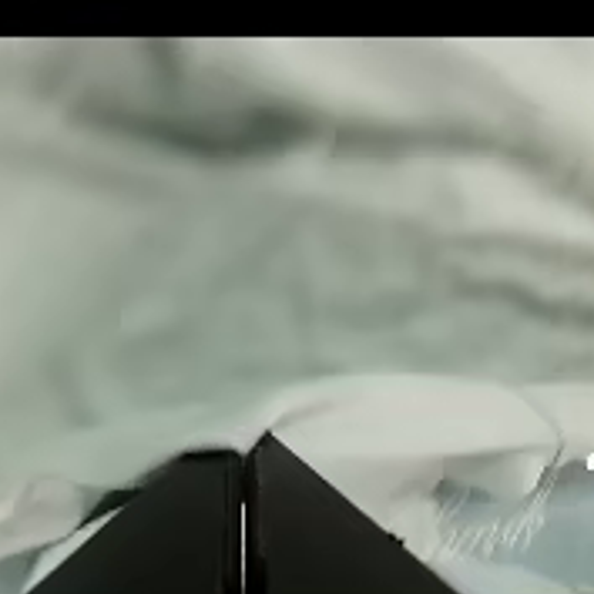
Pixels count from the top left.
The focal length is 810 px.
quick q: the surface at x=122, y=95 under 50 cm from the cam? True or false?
true
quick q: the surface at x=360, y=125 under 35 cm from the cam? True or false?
true
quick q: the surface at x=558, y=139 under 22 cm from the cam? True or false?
false
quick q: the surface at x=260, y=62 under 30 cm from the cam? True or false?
true
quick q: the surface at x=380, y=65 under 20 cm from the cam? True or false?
false
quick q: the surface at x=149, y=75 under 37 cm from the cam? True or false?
true
